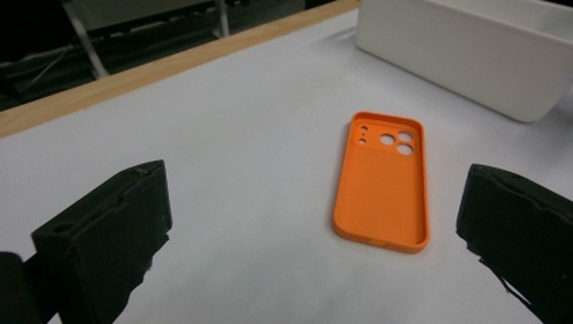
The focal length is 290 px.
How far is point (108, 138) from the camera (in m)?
0.310
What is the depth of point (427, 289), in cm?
20.6
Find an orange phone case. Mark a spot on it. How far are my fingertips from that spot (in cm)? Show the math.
Where the fingertips would meet: at (311, 181), depth ≈ 11.4 cm
Orange phone case: at (380, 208), depth ≈ 25.1 cm
Ahead = object depth − fingertip depth = 25.1 − 11.4 = 13.7 cm
Right of the fingertips ≈ 7.1 cm
Down from the fingertips ≈ 3.2 cm
Total distance = √(ahead² + right² + down²) = √(13.7² + 7.1² + 3.2²) = 15.8 cm
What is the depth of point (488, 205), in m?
0.076
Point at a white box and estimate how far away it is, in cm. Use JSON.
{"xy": [488, 47], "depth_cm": 31.4}
